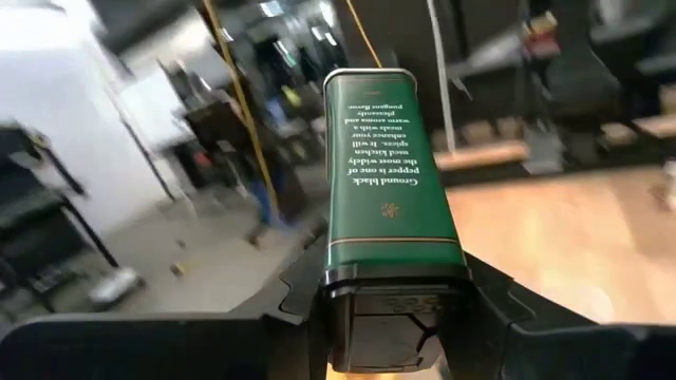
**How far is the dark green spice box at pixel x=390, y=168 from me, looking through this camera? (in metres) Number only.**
0.09

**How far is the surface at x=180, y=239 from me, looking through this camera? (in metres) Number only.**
3.69

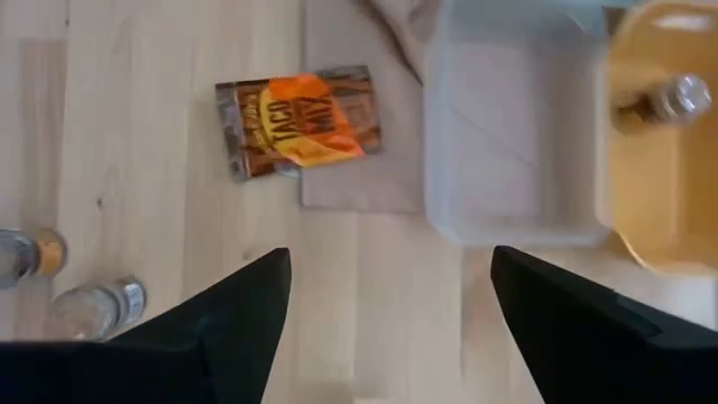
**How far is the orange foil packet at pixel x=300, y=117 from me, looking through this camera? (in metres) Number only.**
0.29

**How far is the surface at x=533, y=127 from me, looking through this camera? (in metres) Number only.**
0.33

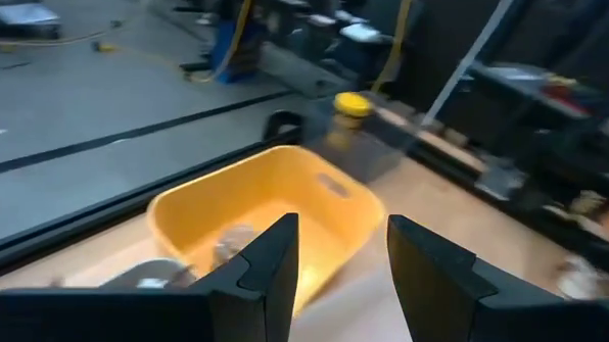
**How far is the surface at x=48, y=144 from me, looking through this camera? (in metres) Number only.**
1.65

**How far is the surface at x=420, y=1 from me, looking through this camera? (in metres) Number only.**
2.66

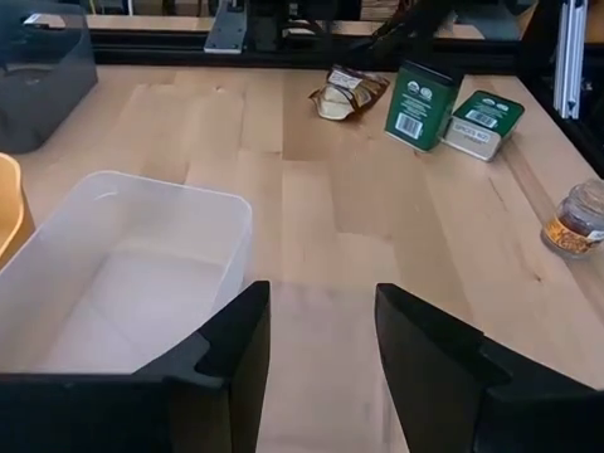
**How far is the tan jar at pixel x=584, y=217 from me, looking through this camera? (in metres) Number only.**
0.33

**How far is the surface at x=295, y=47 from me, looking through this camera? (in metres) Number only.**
0.57

